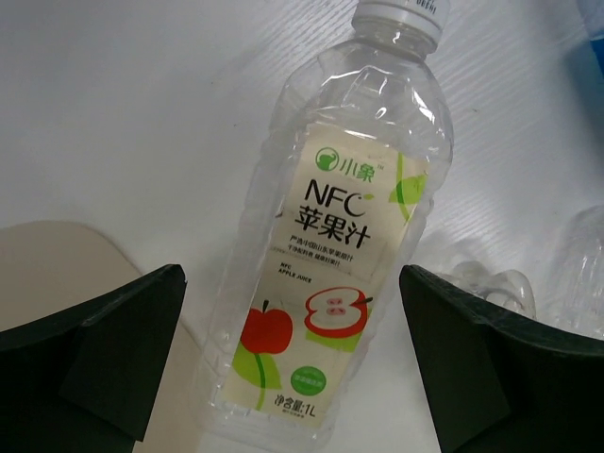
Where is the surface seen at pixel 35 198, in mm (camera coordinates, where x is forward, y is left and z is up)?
(240, 177, 22)

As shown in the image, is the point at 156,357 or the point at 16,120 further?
the point at 16,120

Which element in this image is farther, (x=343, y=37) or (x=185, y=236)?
(x=185, y=236)

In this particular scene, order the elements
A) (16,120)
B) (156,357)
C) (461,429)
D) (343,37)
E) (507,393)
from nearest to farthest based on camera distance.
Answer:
(507,393), (461,429), (156,357), (343,37), (16,120)

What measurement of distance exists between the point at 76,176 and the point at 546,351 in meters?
0.260

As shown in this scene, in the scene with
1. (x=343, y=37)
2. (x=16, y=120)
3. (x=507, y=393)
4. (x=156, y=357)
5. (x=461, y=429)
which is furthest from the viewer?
(x=16, y=120)

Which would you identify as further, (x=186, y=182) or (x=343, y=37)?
(x=186, y=182)

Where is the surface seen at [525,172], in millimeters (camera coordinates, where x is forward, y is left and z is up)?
(219, -132, 36)

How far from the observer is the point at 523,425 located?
0.070m

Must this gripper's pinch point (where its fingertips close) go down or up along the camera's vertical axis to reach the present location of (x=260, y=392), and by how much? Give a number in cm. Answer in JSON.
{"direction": "down", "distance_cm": 6.1}

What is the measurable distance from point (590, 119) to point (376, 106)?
0.485 feet

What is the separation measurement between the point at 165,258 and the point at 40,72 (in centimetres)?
13.3

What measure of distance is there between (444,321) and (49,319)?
0.345 feet

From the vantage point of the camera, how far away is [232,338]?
17.5 centimetres

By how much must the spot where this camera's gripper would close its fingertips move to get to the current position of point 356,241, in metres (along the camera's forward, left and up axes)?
(0.005, -0.027, 0.012)

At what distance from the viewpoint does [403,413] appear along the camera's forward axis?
10.83 inches

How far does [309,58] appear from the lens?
20.7 cm

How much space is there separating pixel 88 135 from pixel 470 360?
24.0 cm

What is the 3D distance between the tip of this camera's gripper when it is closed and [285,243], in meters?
0.013

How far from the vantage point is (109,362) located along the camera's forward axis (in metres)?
0.096

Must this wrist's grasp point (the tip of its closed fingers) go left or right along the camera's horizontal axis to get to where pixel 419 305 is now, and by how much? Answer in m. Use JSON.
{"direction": "right", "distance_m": 0.046}

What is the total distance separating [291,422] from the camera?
184 mm

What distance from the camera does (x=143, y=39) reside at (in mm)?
209

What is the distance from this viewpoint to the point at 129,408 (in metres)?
0.106

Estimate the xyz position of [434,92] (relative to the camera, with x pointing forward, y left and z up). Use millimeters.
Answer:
(209, -74, 79)

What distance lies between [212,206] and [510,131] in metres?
0.184

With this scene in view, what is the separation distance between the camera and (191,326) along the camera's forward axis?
0.261m
